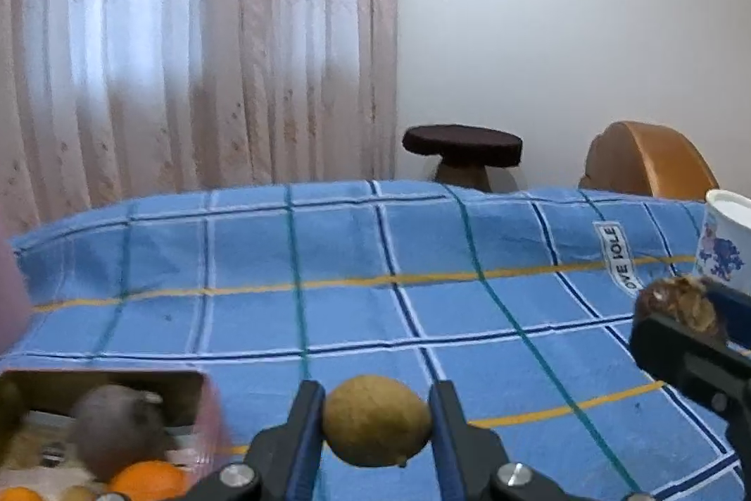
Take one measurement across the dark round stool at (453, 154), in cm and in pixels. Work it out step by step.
Physical size ≈ 57.2 cm
Edge pixels: (402, 146), (518, 165)
Size in pixels = sqrt((518 - 402)^2 + (165 - 146)^2) = 118 px
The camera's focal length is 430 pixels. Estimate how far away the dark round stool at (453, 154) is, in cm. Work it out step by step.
Distance from the camera = focal length * physical size / size in pixels = 430 * 57.2 / 118 = 208.4 cm
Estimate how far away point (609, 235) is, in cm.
38.6
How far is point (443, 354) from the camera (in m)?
0.281
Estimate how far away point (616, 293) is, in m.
0.353
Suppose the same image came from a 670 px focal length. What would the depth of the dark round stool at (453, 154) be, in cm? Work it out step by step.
Distance from the camera = focal length * physical size / size in pixels = 670 * 57.2 / 118 = 324.8 cm
